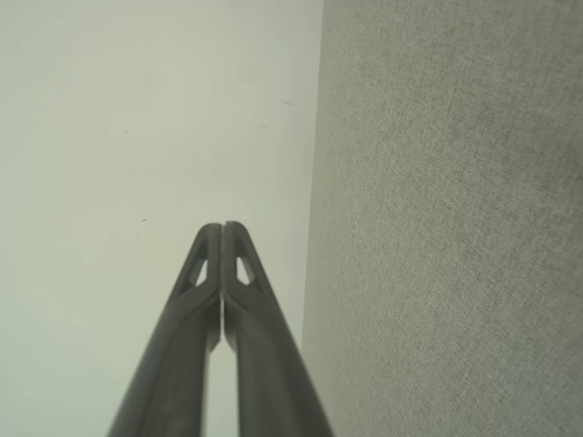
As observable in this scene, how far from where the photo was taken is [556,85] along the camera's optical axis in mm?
146

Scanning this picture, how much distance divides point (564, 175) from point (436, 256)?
0.083 m

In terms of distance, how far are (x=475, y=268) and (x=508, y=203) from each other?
0.035 m

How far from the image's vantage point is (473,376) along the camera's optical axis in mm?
194

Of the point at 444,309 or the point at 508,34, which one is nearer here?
the point at 508,34

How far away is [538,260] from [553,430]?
0.207 ft

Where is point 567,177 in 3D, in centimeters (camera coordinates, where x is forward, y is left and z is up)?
(14.5, -9.2, 1.4)

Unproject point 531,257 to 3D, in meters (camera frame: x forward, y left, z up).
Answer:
(0.161, -0.090, -0.015)

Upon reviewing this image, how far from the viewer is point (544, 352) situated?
158 mm

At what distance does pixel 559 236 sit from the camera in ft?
0.489

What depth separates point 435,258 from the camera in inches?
8.61

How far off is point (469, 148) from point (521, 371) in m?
0.096

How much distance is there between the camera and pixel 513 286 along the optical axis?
17.0cm

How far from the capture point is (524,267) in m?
0.165

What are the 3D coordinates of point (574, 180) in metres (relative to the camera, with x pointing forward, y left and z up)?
(0.142, -0.093, 0.012)

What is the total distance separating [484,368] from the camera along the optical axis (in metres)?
0.188

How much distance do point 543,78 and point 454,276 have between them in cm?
9.6

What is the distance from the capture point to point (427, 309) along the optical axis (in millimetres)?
228
